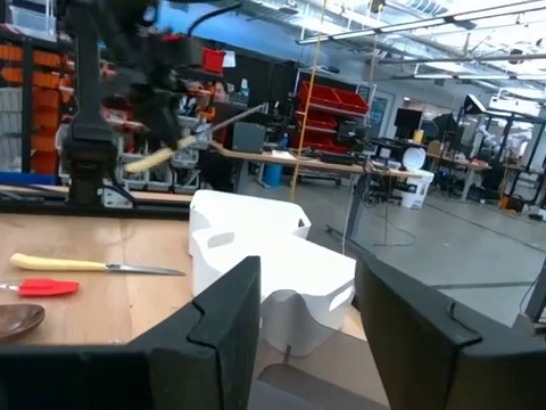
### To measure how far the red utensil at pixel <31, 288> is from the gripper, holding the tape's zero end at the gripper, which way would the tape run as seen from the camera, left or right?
left

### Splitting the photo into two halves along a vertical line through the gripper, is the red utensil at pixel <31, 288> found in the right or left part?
left

